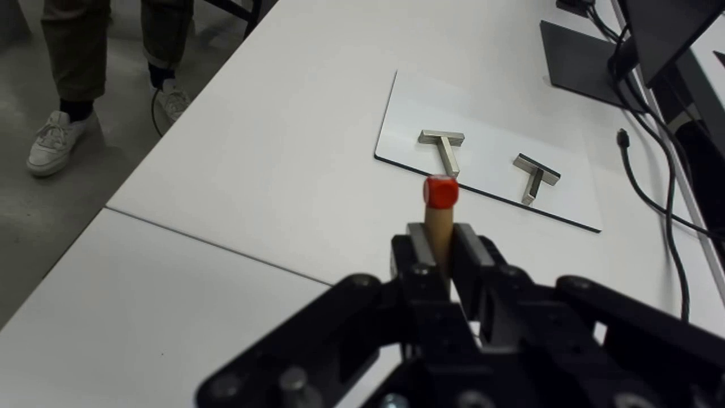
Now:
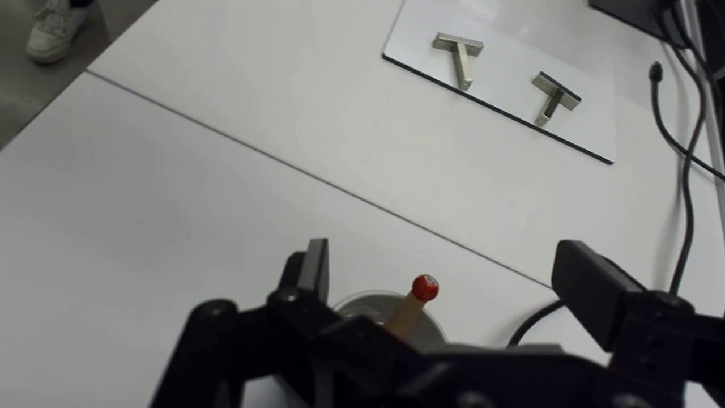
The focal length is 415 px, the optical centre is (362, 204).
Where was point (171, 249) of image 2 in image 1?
[195, 374]
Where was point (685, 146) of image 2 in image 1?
[663, 206]
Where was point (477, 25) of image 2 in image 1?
[455, 117]
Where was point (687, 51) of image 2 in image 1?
[647, 115]
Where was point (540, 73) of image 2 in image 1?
[519, 155]
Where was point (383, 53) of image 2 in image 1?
[374, 154]
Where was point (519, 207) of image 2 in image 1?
hidden
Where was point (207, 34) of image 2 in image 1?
[214, 158]
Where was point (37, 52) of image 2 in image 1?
[37, 166]
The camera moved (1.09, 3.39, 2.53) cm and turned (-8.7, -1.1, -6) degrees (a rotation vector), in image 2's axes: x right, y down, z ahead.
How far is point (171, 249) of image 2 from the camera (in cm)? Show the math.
In image 1: (195, 374)
Lens distortion: small
Without the rotation = (195, 374) rotated by (8.7, 1.1, 6) degrees = (199, 287)
Parallax in y = 287 - 249 = 38 px
Pixels from centre = 287 - 204 = 83 px
Depth = (focal length · move down - pixels from centre · move ahead) / parallax = (415 · 3.39 - 83 · 2.53) / 38 = (1406.85 - 209.99) / 38 = 1196.86 / 38 = 31.5 cm
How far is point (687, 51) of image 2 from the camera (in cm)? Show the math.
In image 1: (647, 115)
Lens distortion: small
Without the rotation = (647, 115) rotated by (8.7, 1.1, 6) degrees = (682, 78)
Parallax in y = 78 - 51 = 27 px
Pixels from centre = 78 - 204 = -126 px
Depth = (focal length · move down - pixels from centre · move ahead) / parallax = (415 · 3.39 - (-126) · 2.53) / 27 = (1406.85 - (-318.78)) / 27 = 1725.63 / 27 = 63.9 cm
